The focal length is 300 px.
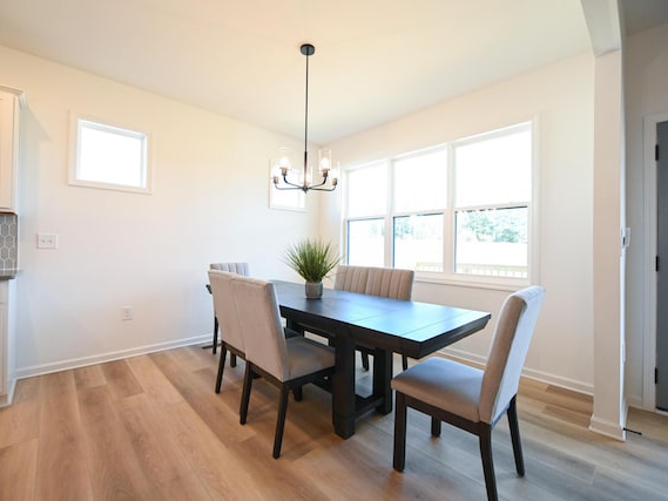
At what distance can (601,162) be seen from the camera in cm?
202

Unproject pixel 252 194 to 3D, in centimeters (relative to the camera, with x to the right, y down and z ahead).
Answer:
(-112, -77, 405)

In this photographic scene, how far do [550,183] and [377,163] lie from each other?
81.3 inches

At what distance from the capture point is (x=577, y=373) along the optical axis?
261 centimetres

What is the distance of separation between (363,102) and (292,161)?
151 centimetres

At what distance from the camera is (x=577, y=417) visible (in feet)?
7.18

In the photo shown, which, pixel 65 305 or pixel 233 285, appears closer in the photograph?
pixel 233 285

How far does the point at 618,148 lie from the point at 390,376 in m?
2.10

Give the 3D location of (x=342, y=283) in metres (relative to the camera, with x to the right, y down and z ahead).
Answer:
(0.07, 0.34, 3.13)

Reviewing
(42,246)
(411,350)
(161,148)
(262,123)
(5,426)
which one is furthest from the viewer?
(262,123)

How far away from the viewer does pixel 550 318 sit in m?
2.75

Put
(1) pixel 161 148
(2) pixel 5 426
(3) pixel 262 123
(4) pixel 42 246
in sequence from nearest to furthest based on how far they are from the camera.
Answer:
1. (2) pixel 5 426
2. (4) pixel 42 246
3. (1) pixel 161 148
4. (3) pixel 262 123

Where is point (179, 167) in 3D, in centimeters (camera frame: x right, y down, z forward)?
(-179, -96, 338)

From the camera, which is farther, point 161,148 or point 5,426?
point 161,148

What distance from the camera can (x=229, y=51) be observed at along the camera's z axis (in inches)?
98.7

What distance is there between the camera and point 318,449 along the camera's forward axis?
1.75m

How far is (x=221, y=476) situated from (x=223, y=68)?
3.16 m

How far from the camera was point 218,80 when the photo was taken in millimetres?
2954

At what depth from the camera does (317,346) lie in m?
2.09

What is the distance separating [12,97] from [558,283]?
4647mm

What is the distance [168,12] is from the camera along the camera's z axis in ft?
6.83

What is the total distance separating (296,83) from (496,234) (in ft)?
8.35

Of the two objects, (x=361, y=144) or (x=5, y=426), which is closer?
(x=5, y=426)
